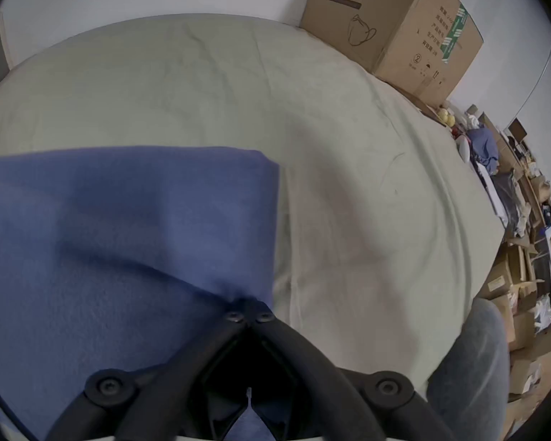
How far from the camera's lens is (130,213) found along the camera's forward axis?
11.1 cm

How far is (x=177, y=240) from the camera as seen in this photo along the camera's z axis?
0.116 metres

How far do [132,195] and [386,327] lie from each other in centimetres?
21.7

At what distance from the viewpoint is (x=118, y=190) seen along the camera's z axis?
0.369ft

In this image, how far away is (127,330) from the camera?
3.39 inches

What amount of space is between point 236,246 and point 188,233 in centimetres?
3.1

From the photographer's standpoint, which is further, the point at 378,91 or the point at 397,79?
the point at 397,79

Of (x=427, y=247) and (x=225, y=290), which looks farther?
(x=427, y=247)

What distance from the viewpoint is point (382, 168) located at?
22.2 centimetres

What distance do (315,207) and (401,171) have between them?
165mm

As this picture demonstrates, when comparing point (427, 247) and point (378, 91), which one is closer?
point (427, 247)

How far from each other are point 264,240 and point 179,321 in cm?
7.4

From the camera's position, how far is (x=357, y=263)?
0.152 meters

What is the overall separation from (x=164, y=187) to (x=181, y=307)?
0.263 feet

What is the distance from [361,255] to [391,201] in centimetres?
8.6

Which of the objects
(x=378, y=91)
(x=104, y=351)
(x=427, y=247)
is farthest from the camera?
(x=378, y=91)

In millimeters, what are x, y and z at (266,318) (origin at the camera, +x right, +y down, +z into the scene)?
(-3, 45, 87)

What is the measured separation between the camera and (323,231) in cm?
15.4

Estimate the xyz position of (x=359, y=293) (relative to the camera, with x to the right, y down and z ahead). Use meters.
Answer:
(0.065, 0.055, 0.142)

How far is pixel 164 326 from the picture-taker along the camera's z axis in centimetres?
9.5

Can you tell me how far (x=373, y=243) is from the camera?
0.166m

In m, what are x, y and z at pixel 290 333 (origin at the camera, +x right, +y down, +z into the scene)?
(0.008, 0.048, 0.078)

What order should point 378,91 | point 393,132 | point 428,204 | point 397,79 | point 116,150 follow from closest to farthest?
point 116,150 < point 428,204 < point 393,132 < point 378,91 < point 397,79
